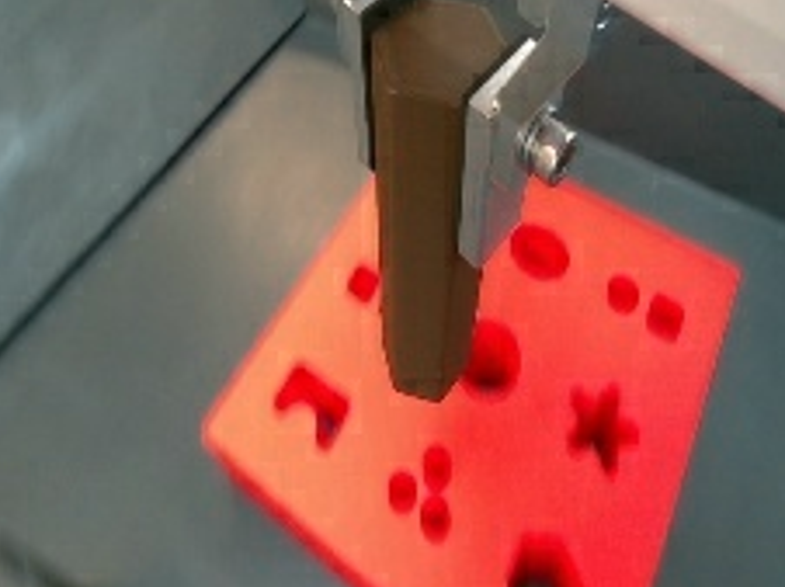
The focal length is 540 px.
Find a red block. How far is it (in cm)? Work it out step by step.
Location: (515, 529)
Opposite edges: (239, 370), (676, 497)
Span in pixels = sqrt((676 - 239)^2 + (497 - 370)^2) = 455 px
Actual span: about 24.0 cm
Depth = focal length * actual span / span in pixels = 540 * 24.0 / 455 = 28.5 cm
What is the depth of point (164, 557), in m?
0.322
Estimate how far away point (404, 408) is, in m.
0.299
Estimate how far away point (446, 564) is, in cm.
25.9
